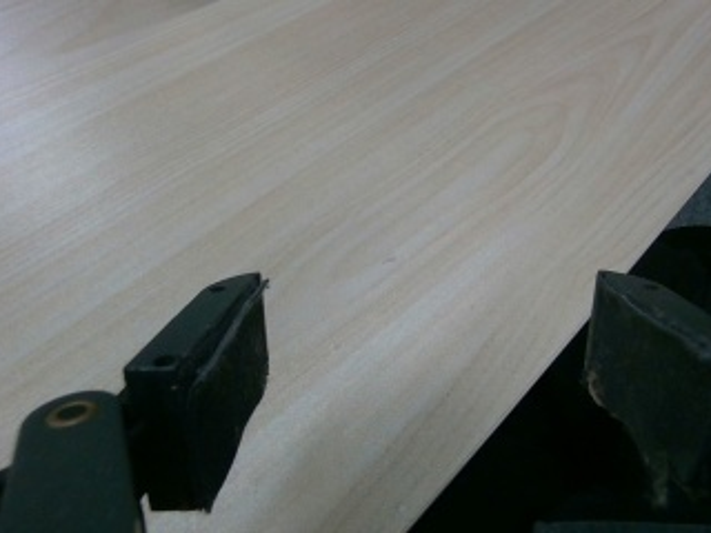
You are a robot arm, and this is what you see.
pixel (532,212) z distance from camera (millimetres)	170
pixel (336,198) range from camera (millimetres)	175
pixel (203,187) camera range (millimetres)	180
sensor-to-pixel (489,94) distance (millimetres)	206
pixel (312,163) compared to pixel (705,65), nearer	pixel (312,163)
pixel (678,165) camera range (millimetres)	181
